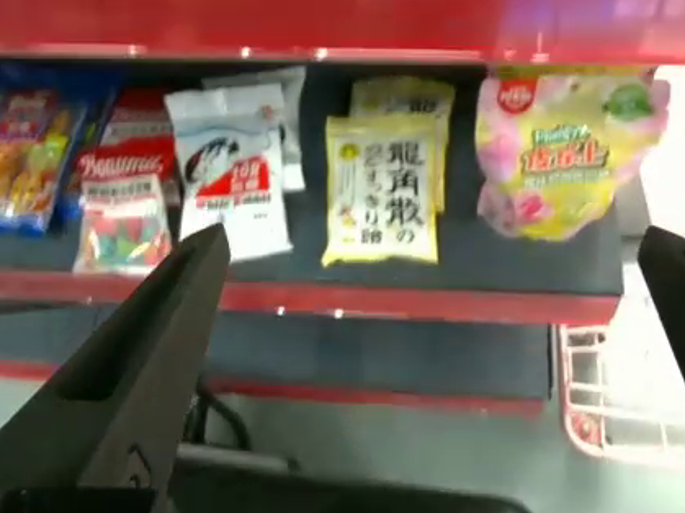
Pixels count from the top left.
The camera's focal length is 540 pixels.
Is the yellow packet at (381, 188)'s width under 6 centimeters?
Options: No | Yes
No
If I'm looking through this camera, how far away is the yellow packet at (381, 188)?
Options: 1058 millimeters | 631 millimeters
631 millimeters
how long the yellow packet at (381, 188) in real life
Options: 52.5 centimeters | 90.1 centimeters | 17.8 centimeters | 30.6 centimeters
17.8 centimeters
